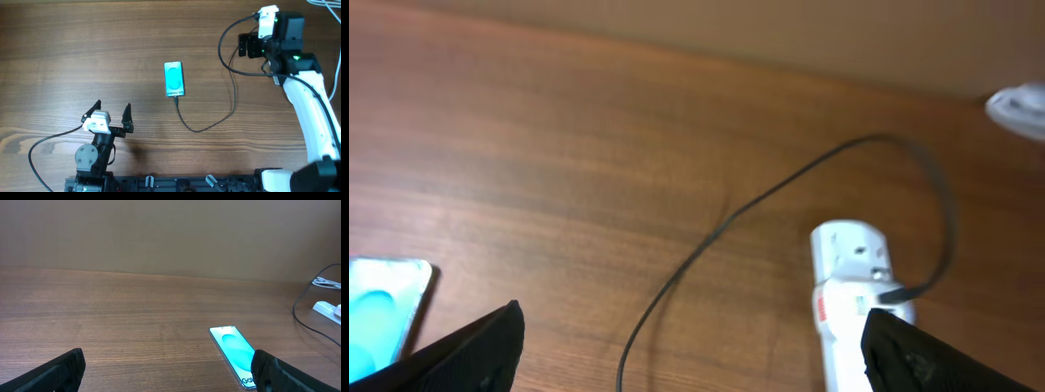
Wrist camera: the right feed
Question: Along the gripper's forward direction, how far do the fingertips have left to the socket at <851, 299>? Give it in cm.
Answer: Around 14.0 cm

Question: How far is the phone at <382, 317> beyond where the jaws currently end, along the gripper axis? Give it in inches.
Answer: Around 5.7 in

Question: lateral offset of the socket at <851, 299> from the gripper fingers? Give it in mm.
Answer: Right: 120 mm

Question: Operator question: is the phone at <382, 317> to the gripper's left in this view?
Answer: Yes

